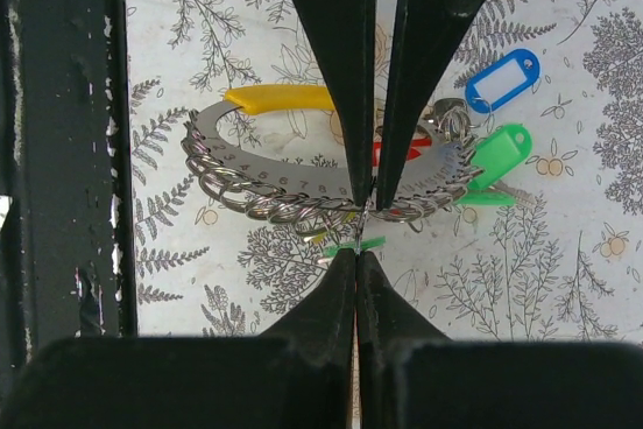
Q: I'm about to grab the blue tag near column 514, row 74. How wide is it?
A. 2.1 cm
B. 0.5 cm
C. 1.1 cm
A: A.
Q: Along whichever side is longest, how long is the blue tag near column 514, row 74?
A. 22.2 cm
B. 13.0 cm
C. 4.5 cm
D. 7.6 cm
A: C.
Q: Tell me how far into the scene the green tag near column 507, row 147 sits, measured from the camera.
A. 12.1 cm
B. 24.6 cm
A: B.
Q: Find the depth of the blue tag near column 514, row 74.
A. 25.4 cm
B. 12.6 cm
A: A.
